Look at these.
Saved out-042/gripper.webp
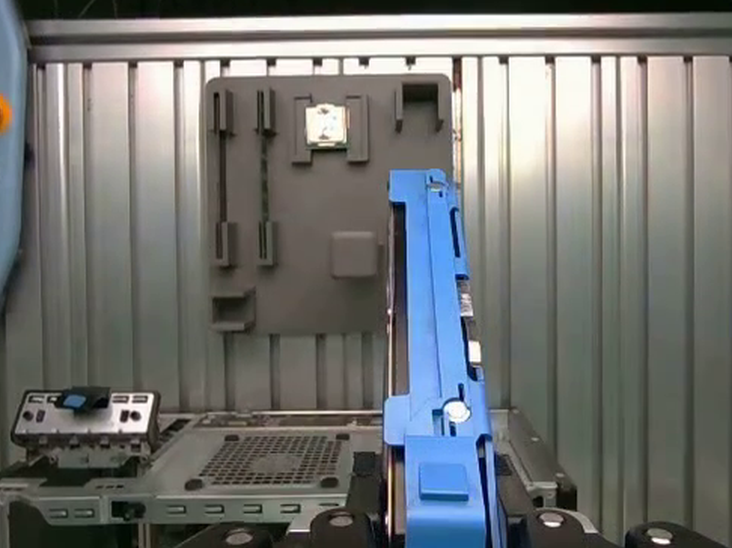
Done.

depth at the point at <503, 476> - 137 mm
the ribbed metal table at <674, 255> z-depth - 500 mm
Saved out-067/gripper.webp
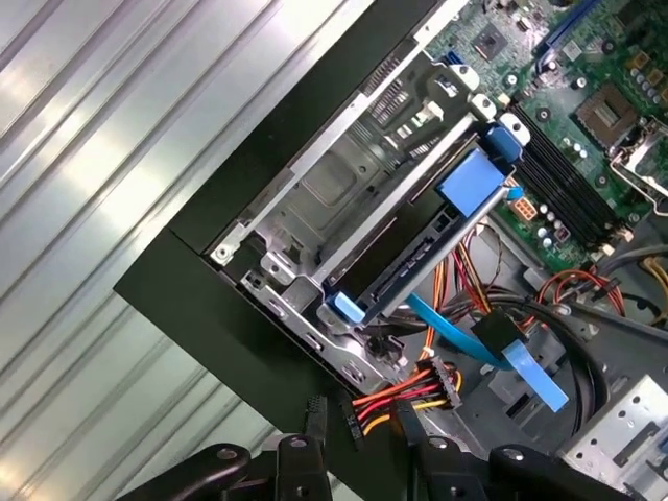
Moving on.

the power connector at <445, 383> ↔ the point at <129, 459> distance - 320 mm
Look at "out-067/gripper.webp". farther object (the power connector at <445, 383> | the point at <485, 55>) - the point at <485, 55>
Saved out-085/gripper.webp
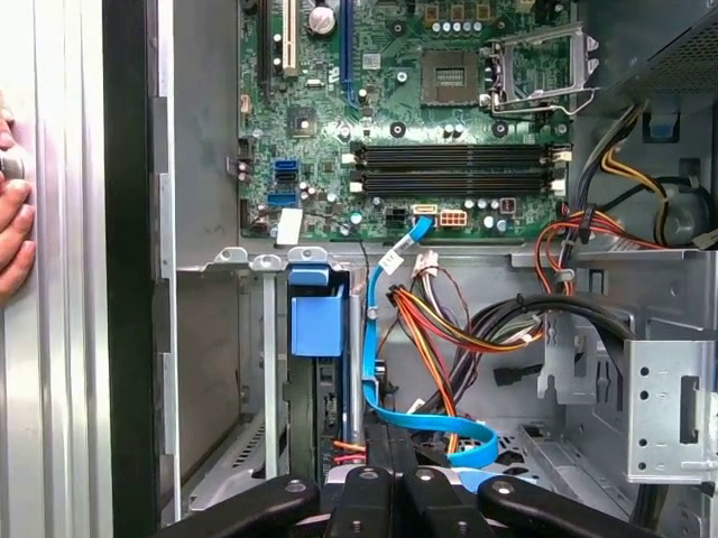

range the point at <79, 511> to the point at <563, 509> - 433 mm
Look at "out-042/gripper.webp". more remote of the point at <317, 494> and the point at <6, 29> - the point at <6, 29>
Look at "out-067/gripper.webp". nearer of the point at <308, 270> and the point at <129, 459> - the point at <308, 270>
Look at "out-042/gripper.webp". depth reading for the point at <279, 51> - 509 mm
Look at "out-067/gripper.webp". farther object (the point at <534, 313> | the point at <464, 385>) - the point at <464, 385>
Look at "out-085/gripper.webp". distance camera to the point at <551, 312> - 287 mm
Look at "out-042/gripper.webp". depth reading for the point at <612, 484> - 515 mm
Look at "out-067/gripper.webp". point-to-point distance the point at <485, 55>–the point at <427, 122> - 127 mm
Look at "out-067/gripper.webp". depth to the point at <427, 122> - 248 mm
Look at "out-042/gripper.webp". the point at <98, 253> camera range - 530 mm
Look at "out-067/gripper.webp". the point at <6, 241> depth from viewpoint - 339 mm
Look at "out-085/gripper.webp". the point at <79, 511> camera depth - 379 mm
